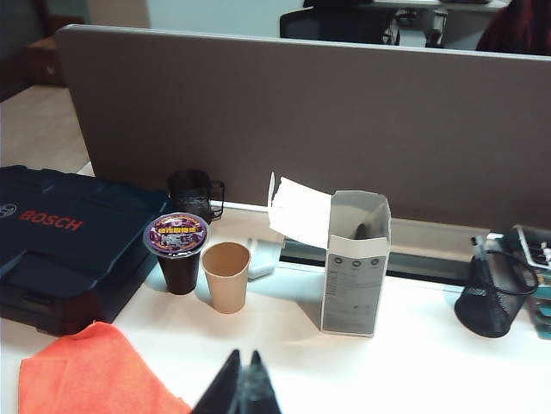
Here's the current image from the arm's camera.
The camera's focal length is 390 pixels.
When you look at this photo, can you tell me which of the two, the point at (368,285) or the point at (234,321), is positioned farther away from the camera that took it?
Of the point at (368,285) and the point at (234,321), the one with the larger depth is the point at (234,321).
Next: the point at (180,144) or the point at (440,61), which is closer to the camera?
Between the point at (440,61) and the point at (180,144), the nearer to the camera turns out to be the point at (440,61).
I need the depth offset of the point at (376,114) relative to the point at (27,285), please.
The depth offset of the point at (376,114) relative to the point at (27,285) is 12.7 cm.
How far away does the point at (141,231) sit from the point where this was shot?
The point at (141,231) appears at a camera distance of 63.1 cm.
